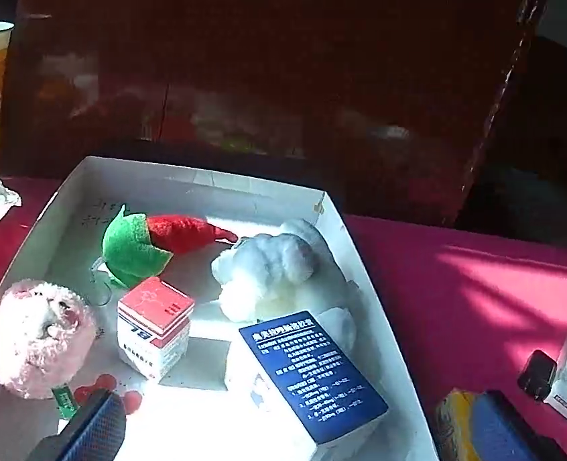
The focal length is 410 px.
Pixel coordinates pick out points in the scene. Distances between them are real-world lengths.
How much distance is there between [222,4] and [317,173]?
211mm

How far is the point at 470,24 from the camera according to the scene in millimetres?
383

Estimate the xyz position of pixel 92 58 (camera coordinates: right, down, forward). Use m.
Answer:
(-0.182, -0.168, 0.342)

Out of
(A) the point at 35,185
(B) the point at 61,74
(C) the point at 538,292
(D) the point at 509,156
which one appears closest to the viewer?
(B) the point at 61,74

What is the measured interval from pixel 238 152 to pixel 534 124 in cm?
203.3

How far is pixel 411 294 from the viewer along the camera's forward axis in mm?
379

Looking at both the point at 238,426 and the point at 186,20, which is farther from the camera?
the point at 186,20

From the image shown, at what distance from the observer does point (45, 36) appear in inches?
12.48

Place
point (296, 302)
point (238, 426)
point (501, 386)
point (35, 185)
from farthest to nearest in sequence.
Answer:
1. point (35, 185)
2. point (501, 386)
3. point (296, 302)
4. point (238, 426)

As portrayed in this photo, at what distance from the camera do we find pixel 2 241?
29.6 centimetres

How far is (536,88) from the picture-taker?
69.57 inches

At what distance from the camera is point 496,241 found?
53.9 cm

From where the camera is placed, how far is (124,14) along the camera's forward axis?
0.327m

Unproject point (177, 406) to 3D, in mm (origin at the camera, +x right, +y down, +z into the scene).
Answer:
(-63, 102, 221)

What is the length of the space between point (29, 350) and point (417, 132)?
43.0 centimetres

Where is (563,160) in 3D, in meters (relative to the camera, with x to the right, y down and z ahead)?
(1.638, -0.455, 2.003)

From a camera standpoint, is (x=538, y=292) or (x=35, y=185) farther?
(x=538, y=292)

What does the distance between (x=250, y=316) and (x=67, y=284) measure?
5.70 inches

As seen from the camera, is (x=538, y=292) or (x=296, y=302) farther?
(x=538, y=292)

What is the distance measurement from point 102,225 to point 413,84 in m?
0.346

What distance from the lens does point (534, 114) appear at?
1.824 metres

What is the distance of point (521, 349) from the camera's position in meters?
0.343

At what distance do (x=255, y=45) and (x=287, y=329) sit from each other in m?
0.276
